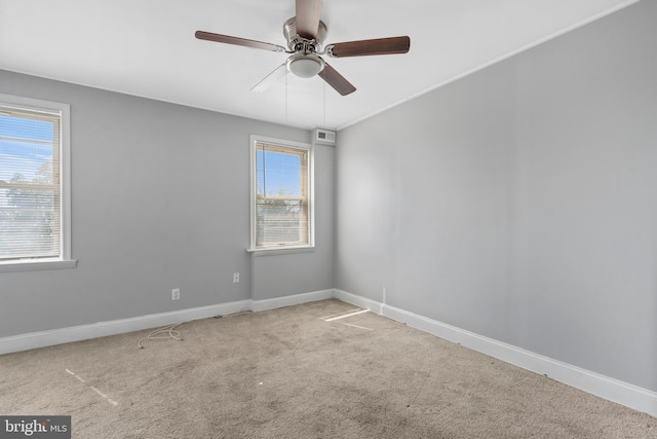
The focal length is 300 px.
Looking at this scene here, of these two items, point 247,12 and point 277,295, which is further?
point 277,295

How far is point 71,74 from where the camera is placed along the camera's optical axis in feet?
9.29

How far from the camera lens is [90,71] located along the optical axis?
277cm

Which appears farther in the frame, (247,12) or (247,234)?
(247,234)

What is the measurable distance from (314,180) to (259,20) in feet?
8.35

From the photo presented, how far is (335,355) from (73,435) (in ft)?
5.92

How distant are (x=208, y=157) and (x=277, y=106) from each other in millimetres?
1052

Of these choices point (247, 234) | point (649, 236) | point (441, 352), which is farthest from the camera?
point (247, 234)

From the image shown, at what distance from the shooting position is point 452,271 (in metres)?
2.99

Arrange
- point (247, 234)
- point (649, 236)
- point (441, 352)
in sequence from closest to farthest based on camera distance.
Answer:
point (649, 236), point (441, 352), point (247, 234)

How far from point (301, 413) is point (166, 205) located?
8.78 ft

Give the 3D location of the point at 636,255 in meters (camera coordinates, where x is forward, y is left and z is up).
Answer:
(1.91, -1.95, -0.23)

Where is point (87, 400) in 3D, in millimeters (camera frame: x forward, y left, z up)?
(2039, 1619, -1215)

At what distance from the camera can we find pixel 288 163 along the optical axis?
4.41m

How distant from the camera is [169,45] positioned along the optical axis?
2379 millimetres

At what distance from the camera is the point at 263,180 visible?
4.17 metres

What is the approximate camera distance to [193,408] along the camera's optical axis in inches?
77.2

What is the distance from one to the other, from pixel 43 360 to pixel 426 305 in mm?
3555

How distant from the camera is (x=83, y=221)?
3.03m

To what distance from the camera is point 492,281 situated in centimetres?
266

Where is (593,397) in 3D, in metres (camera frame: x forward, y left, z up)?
(2.04, -1.78, -1.19)

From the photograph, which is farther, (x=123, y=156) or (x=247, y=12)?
(x=123, y=156)

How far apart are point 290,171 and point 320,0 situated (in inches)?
114
